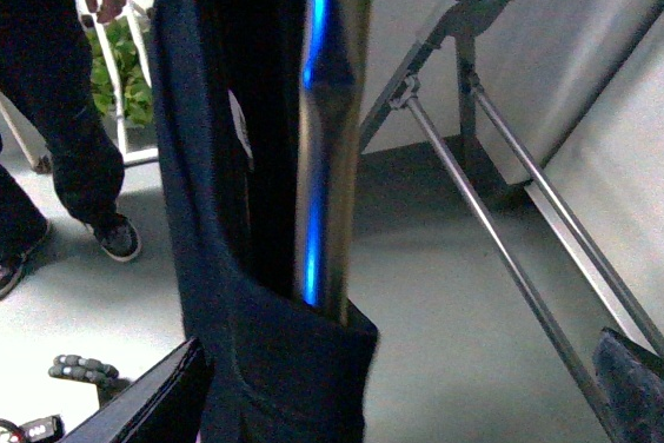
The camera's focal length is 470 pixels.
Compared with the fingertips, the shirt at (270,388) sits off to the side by 2.3 cm left.
